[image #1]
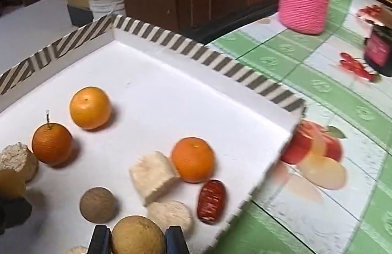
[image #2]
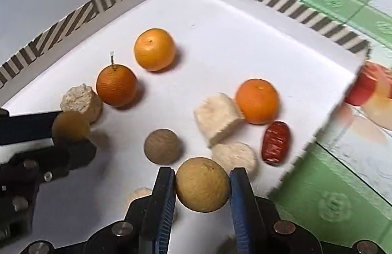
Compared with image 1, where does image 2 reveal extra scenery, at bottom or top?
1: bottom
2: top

1

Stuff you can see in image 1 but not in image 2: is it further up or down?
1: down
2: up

2

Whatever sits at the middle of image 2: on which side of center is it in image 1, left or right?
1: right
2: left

2

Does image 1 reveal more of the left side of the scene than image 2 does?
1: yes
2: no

2

